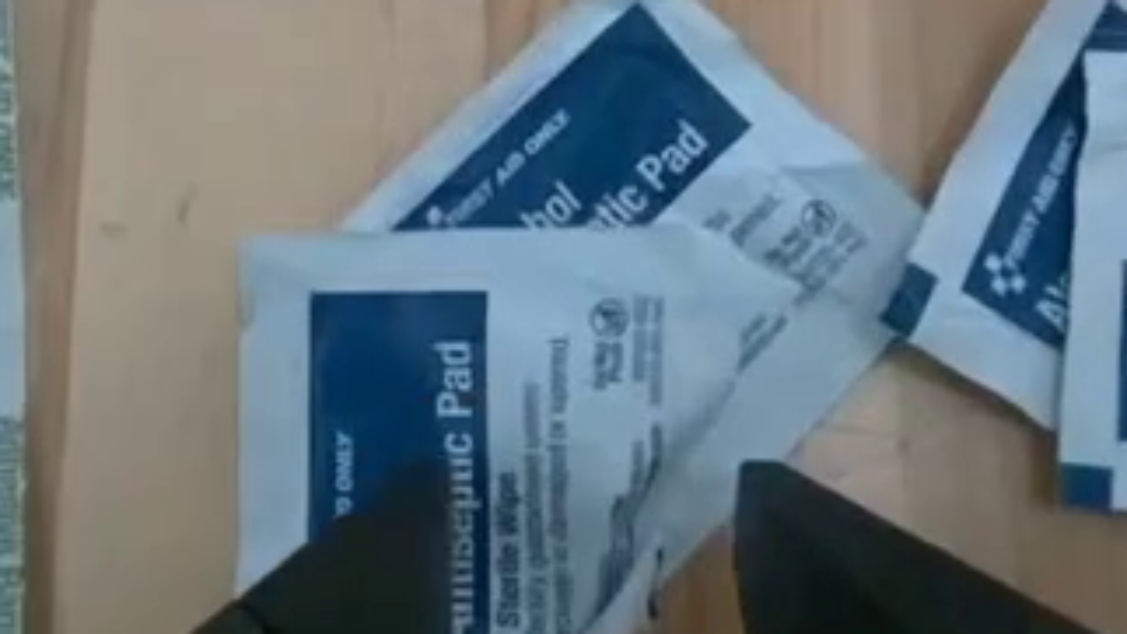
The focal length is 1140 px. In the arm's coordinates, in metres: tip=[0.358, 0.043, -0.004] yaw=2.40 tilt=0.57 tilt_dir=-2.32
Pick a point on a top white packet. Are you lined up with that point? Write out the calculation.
Top white packet: at (631, 127)
Spot straight below the gripper: (591, 504)
Gap right in the image ≈ 0.005 m
Gap up in the image ≈ 0.041 m
Image right, in the arm's axes = (cos(yaw), sin(yaw)) = (cos(2.40), sin(2.40)) = (-0.737, 0.675)
Image up, in the arm's axes = (-sin(yaw), cos(yaw)) = (-0.675, -0.737)
Move = gap right * image right + gap up * image up = 0.005 * (-0.737, 0.675) + 0.041 * (-0.675, -0.737) = (-0.031, -0.027) m
Target = tip + move = (0.358, 0.043) + (-0.031, -0.027) = (0.327, 0.016) m
Distance to move = sqrt((-0.031)^2 + (-0.027)^2) = 0.041 m
Lined up (within 0.02 m)? 0.041 >= 0.02, so no
